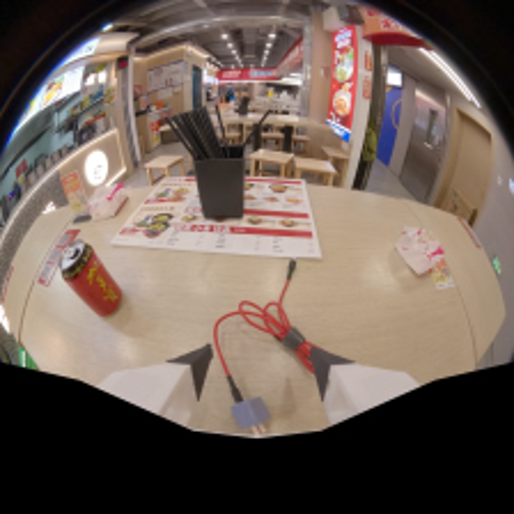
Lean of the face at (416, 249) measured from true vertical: 19°
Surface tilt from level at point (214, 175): 89°
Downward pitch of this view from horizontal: 48°
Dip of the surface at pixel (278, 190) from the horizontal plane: 2°
